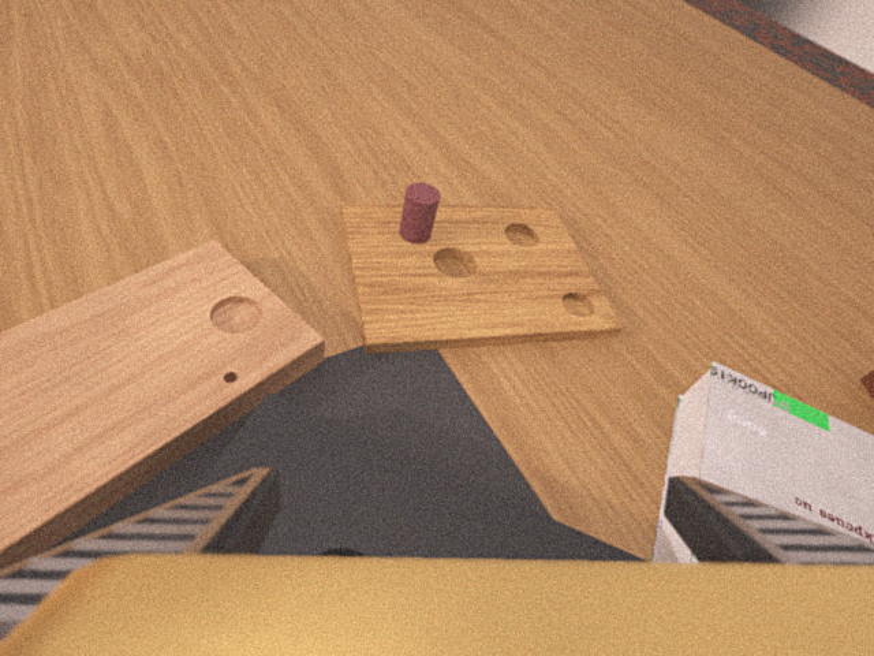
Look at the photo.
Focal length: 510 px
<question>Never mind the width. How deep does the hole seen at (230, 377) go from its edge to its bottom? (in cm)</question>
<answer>0.8</answer>
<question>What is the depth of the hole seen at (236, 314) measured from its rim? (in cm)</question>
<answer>0.5</answer>
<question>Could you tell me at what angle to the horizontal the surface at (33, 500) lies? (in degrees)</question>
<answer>0</answer>
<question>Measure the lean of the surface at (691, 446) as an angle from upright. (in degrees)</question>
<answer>0</answer>
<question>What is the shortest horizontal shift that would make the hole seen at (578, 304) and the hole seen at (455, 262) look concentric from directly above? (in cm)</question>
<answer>8.5</answer>
